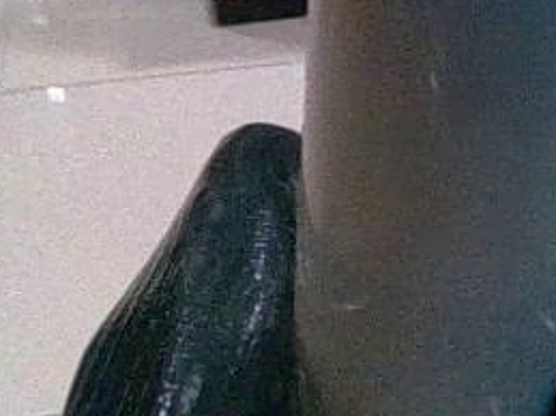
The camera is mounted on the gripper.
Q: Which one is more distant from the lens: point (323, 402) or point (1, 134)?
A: point (1, 134)
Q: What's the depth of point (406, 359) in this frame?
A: roughly 6.0 cm
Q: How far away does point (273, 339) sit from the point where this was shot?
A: roughly 6.0 cm
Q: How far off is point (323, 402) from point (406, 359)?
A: roughly 0.7 cm
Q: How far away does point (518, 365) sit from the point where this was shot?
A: roughly 6.1 cm
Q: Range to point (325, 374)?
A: roughly 6.2 cm
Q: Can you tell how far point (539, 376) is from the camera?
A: roughly 6.3 cm
